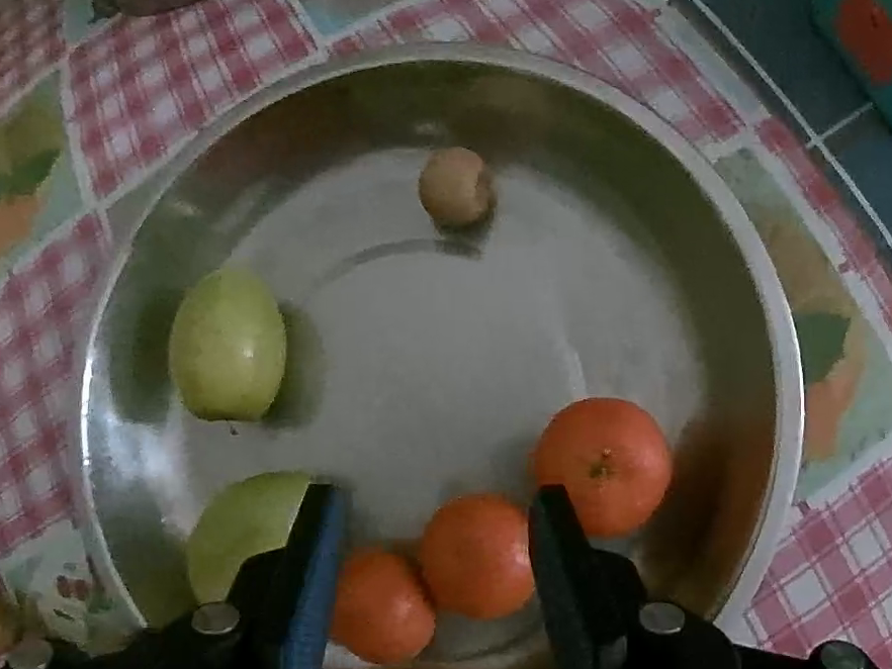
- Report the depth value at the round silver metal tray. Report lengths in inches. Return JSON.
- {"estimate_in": 7.6}
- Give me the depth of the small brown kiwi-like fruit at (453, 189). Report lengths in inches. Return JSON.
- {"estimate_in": 7.7}
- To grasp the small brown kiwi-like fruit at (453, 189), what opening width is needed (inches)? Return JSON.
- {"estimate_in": 1.0}
